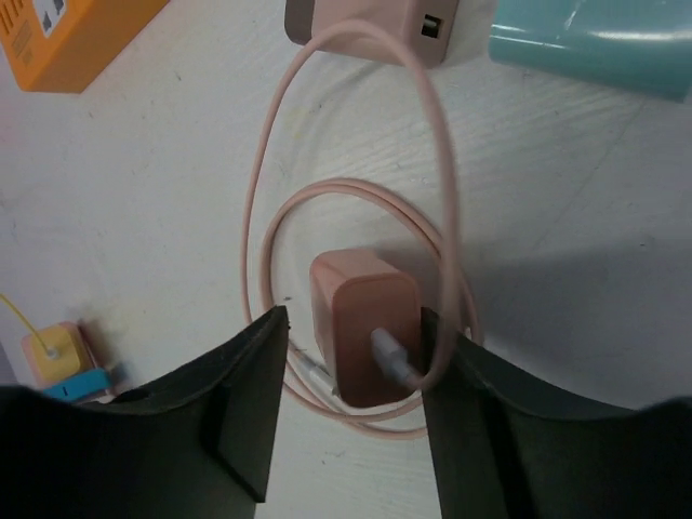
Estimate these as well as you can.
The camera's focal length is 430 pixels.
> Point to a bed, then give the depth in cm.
not in the image
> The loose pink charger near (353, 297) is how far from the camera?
about 11.5 cm
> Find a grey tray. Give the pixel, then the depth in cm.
not in the image
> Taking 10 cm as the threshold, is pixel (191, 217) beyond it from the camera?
yes
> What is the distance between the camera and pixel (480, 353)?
about 9.9 cm
